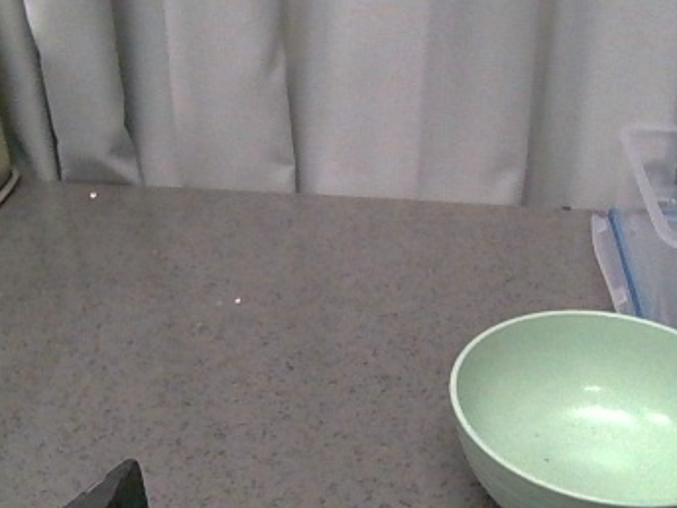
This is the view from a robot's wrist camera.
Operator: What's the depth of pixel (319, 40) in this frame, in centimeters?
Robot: 63.2
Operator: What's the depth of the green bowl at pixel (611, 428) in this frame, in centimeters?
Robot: 38.4
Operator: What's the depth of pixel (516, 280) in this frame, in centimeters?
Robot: 54.6
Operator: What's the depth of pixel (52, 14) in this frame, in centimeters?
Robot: 63.3
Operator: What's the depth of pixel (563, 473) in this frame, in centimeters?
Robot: 36.4
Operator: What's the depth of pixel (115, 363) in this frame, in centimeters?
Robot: 47.3
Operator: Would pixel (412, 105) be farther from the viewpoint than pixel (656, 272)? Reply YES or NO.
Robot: YES
